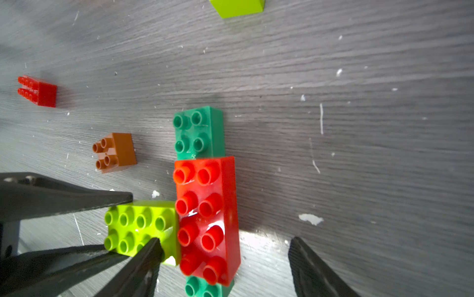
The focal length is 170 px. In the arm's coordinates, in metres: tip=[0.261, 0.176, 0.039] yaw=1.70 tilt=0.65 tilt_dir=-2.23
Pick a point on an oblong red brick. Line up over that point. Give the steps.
Oblong red brick: at (207, 213)
Going straight down, the gripper lands at: (229, 244)
Error right in the picture ≈ -0.009 m
Error up in the picture ≈ 0.018 m
Picture right, in the arm's axes = (cos(yaw), sin(yaw)) = (cos(1.70), sin(1.70)) = (-0.129, 0.992)
Picture up, in the arm's axes = (-sin(yaw), cos(yaw)) = (-0.992, -0.129)
Move = error right × picture right + error up × picture up = -0.009 × (-0.129, 0.992) + 0.018 × (-0.992, -0.129) = (-0.017, -0.011) m
Goal = tip + move = (0.261, 0.176) + (-0.017, -0.011) = (0.244, 0.165) m
Distance to move = √((-0.017)² + (-0.011)²) = 0.02025 m
Already lined up (within 0.02 m)? 0.02025 ≥ 0.02, so no
